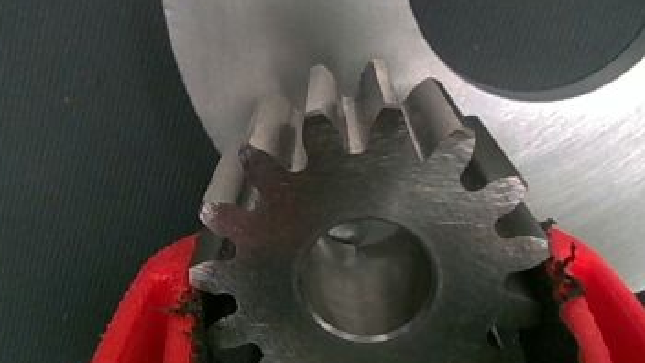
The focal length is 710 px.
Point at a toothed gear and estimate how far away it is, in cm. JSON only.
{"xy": [358, 213], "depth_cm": 7.7}
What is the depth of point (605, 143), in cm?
13.3
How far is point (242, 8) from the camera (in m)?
0.128
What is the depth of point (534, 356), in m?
0.082
